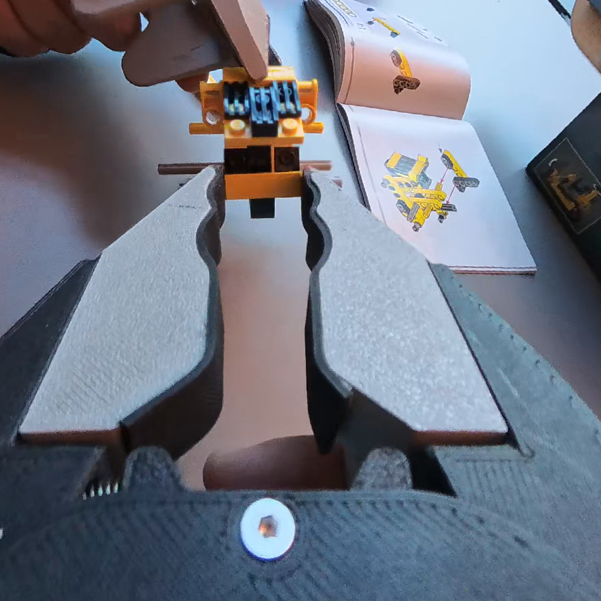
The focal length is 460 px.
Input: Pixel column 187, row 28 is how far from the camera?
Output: 16.9 centimetres.
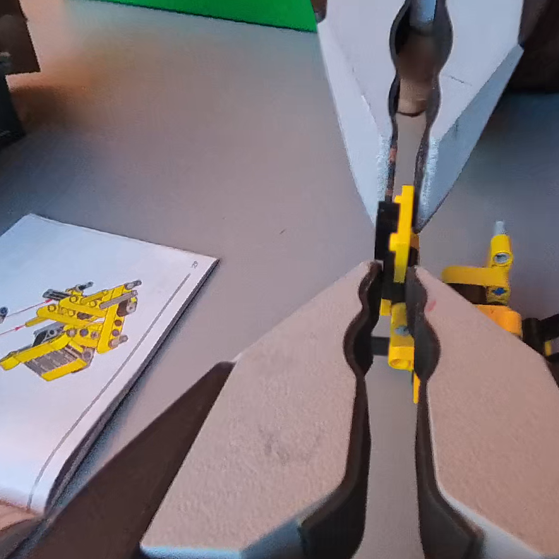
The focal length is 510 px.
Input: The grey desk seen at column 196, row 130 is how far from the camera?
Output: 32.2 centimetres.
